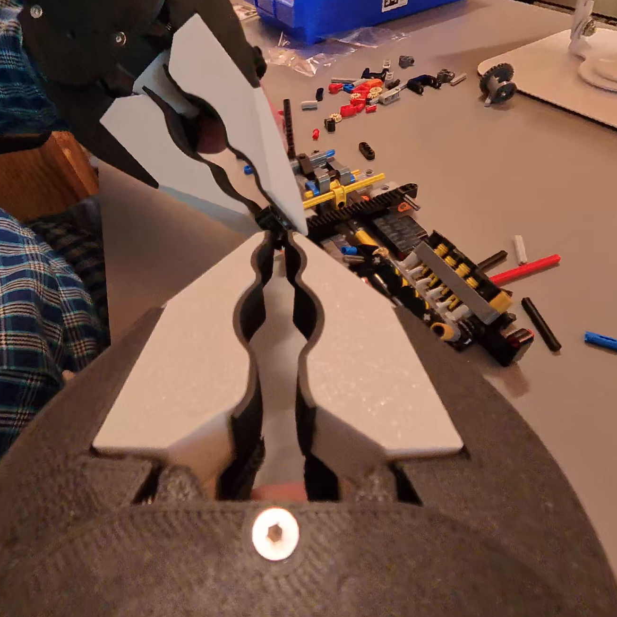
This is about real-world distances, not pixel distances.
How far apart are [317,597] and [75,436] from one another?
0.046 metres

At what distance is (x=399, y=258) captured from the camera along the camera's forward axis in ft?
0.787

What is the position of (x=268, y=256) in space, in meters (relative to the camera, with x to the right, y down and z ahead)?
(-0.014, -0.018, 0.123)

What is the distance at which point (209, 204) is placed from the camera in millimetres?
160

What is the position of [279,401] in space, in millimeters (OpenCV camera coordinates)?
(-15, 44, 194)

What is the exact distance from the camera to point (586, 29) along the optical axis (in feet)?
1.210

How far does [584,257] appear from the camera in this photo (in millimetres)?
234

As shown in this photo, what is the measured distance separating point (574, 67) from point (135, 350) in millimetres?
477

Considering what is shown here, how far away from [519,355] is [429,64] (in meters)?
0.369

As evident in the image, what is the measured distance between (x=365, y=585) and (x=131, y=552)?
29 millimetres

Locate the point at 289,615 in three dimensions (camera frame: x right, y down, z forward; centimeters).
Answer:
(-0.2, 3.4, 4.7)

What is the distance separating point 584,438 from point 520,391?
0.027 metres

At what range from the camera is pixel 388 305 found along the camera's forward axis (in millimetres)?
98

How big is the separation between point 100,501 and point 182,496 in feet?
0.040

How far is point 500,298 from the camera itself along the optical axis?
184mm

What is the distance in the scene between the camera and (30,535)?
0.053 m

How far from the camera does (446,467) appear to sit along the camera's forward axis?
0.217ft

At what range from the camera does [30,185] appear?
0.680 m
